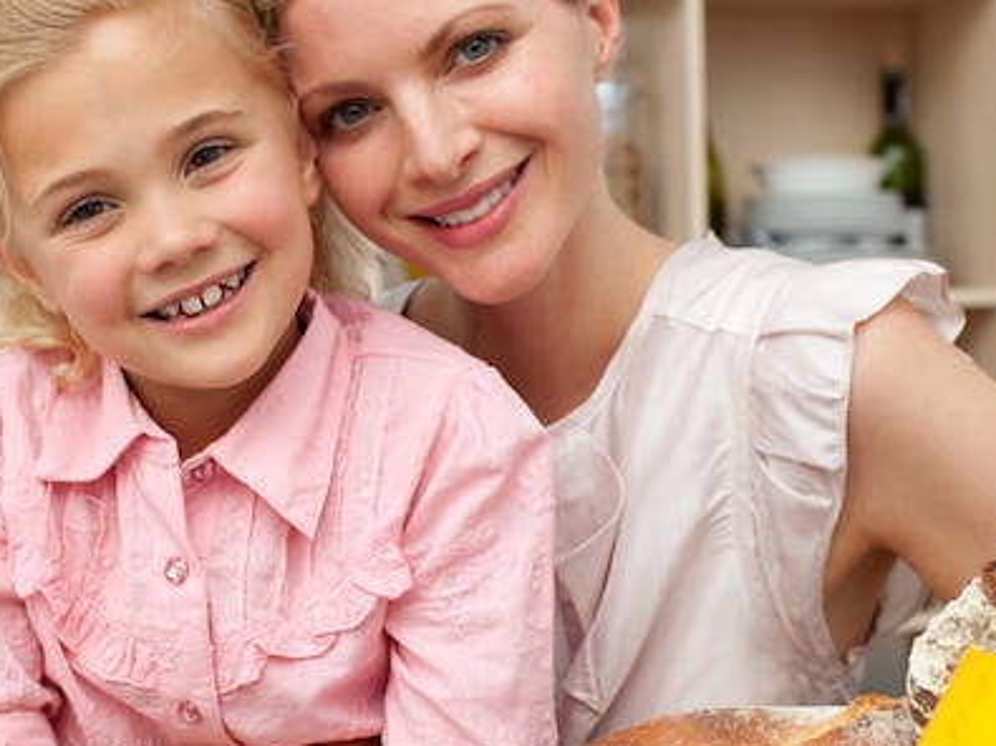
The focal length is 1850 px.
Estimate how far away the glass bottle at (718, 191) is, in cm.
282.0
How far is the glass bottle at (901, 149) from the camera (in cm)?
294.7
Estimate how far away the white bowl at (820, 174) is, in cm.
273.4
